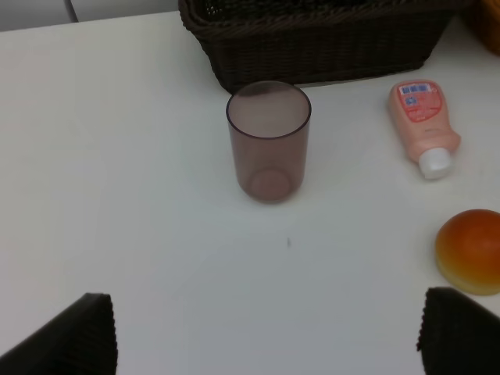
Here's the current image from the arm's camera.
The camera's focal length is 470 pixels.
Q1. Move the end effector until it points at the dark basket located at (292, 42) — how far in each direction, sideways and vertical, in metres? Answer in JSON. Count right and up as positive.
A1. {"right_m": 0.037, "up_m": 0.026}

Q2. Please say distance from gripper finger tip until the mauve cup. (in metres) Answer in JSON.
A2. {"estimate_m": 0.302}

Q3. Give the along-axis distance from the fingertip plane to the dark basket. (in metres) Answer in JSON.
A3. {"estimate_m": 0.385}

